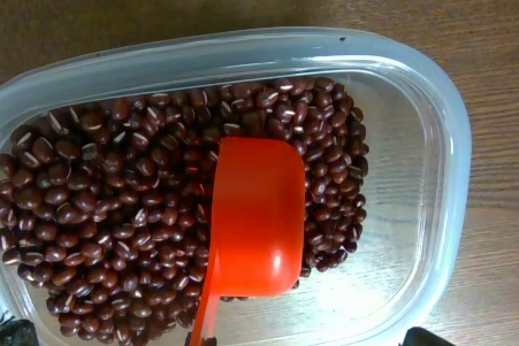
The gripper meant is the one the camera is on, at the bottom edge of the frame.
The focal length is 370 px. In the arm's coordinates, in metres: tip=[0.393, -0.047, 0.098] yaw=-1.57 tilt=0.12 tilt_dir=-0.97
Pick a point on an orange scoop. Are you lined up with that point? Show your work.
Orange scoop: at (256, 251)
Going straight down, the gripper lands at: (214, 279)
Gap right in the image: about 0.013 m
Gap up in the image: about 0.011 m
Image right, in the arm's axes = (cos(yaw), sin(yaw)) = (cos(-1.57), sin(-1.57)) = (0.001, -1.000)
Image up, in the arm's axes = (-sin(yaw), cos(yaw)) = (1.000, 0.001)
Move = gap right * image right + gap up * image up = 0.013 * (0.001, -1.000) + 0.011 * (1.000, 0.001) = (0.011, -0.013) m
New position = tip + move = (0.393, -0.047) + (0.011, -0.013) = (0.404, -0.060) m
Length of the move = sqrt(0.011^2 + (-0.013)^2) = 0.017 m
Lined up (within 0.02 m)? 0.017 < 0.02, so yes
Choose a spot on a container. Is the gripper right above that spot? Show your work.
Container: at (343, 317)
Going straight down, the gripper lands at: (214, 279)
Gap right in the image: about 0.085 m
Gap up in the image: about -0.080 m
Image right, in the arm's axes = (cos(yaw), sin(yaw)) = (cos(-1.57), sin(-1.57)) = (0.001, -1.000)
Image up, in the arm's axes = (-sin(yaw), cos(yaw)) = (1.000, 0.001)
Move = gap right * image right + gap up * image up = 0.085 * (0.001, -1.000) + (-0.080) * (1.000, 0.001) = (-0.080, -0.085) m
New position = tip + move = (0.393, -0.047) + (-0.080, -0.085) = (0.313, -0.132) m
Length of the move = sqrt((-0.080)^2 + (-0.085)^2) = 0.117 m
Lined up (within 0.02 m)? 0.117 >= 0.02, so no
